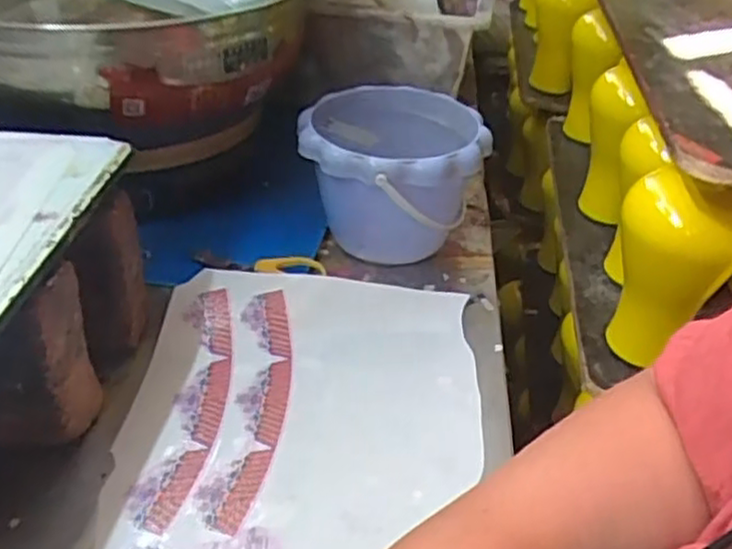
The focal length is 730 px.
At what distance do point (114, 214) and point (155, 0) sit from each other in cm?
34.0

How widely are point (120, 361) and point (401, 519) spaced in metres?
0.23

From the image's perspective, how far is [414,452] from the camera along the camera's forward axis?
47.7cm

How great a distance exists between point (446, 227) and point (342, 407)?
0.19m

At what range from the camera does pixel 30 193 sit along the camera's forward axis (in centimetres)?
44.2

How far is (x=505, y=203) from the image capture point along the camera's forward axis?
1.45 metres

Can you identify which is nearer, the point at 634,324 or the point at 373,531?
the point at 373,531

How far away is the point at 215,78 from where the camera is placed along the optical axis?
1.804ft

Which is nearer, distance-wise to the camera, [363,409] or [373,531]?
[373,531]

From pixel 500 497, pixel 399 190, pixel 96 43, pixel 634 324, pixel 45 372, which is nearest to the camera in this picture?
pixel 500 497

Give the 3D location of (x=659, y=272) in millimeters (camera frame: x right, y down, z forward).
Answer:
(242, -2, 589)

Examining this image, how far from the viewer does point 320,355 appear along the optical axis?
0.54m

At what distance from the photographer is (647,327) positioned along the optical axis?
25.15 inches

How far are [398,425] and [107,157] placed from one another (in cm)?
26.2

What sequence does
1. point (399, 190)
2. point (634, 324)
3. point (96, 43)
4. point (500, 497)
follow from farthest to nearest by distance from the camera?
point (634, 324) → point (399, 190) → point (96, 43) → point (500, 497)

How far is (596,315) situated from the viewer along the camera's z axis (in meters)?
0.70

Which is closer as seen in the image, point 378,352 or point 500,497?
point 500,497

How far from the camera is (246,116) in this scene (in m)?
0.66

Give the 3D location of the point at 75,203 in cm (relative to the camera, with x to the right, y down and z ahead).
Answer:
(-17.1, -4.2, 43.6)

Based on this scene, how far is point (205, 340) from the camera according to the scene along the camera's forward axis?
54.3 cm

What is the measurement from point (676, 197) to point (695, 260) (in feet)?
0.17

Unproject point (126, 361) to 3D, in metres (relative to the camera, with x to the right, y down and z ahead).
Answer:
(-0.168, 0.061, 0.520)

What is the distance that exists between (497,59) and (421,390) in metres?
2.21
